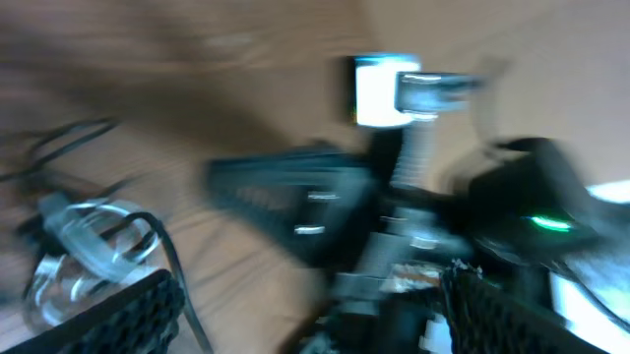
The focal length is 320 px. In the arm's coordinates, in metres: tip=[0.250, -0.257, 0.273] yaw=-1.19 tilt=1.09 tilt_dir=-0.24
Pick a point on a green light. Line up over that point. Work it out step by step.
Green light: pixel (554, 225)
Spot straight below the gripper: (72, 289)
Error right in the picture ≈ 0.132 m
Error up in the picture ≈ 0.033 m
Picture right, in the arm's axes = (cos(yaw), sin(yaw)) = (cos(-1.19), sin(-1.19)) = (0.372, -0.928)
Picture up, in the arm's axes = (-sin(yaw), cos(yaw)) = (0.928, 0.372)
Move = error right × picture right + error up × picture up = 0.132 × (0.372, -0.928) + 0.033 × (0.928, 0.372) = (0.080, -0.110) m
Target = tip + move = (0.250, -0.257) + (0.080, -0.110) = (0.330, -0.367) m
Length of the move = √(0.080² + (-0.110)²) = 0.136 m
Already lined up (within 0.02 m)? 0.136 ≥ 0.02, so no
